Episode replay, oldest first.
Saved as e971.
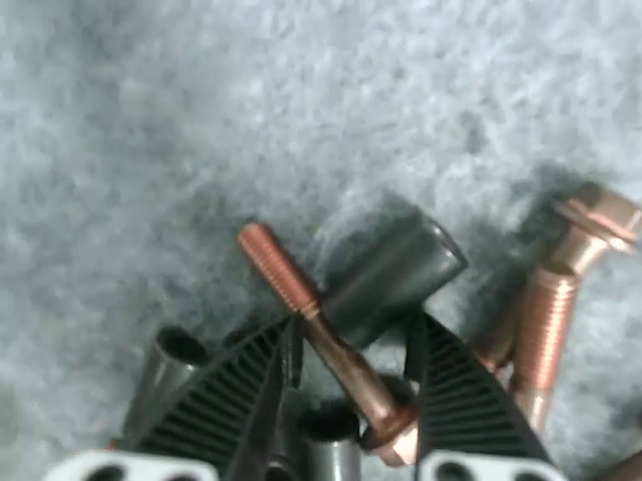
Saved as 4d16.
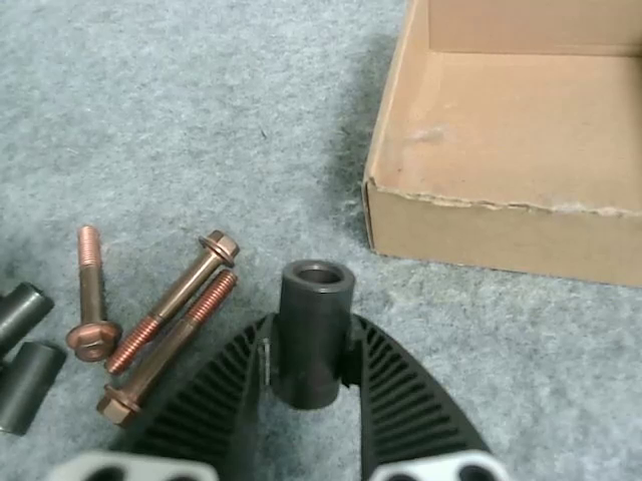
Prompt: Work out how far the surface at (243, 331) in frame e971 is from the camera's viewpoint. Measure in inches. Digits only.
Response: 5.1

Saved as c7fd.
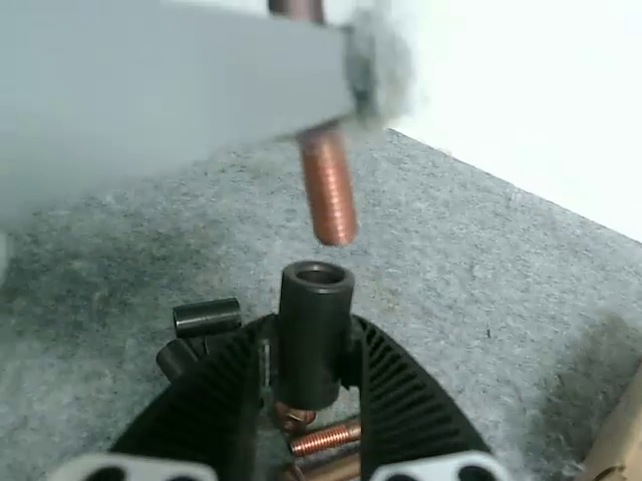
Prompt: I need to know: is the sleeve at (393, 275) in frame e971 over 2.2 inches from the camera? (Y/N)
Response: Y

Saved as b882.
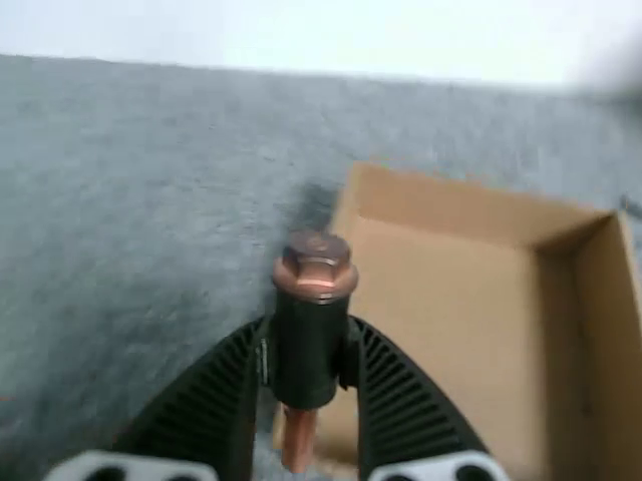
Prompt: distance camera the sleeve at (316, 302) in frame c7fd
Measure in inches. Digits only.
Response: 4.5

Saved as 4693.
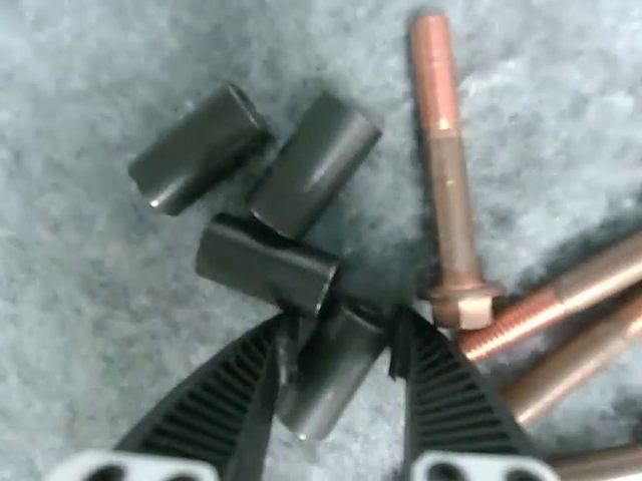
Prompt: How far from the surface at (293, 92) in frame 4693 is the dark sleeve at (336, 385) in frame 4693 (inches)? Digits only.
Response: 2.7

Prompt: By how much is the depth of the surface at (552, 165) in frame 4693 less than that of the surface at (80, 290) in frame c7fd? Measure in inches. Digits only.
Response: 5.9

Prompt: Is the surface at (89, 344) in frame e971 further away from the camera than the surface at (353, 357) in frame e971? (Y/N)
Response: Y

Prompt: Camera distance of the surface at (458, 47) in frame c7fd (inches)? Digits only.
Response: 16.9

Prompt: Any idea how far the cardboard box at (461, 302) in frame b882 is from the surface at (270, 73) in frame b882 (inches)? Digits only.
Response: 9.9

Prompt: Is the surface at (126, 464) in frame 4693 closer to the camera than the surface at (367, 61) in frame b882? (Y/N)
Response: Y

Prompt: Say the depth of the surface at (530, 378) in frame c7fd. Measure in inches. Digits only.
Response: 10.3

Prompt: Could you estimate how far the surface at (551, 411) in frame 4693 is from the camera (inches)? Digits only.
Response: 4.2

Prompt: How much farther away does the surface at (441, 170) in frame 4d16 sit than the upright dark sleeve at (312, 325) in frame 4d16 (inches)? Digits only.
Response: 4.3

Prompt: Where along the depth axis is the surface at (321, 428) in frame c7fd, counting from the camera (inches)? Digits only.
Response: 8.3

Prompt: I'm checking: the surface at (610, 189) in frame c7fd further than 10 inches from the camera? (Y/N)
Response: Y

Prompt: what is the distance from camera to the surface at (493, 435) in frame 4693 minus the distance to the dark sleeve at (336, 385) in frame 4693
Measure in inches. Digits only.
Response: -0.9

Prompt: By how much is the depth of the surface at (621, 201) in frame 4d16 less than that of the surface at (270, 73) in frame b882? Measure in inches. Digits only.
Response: 7.1

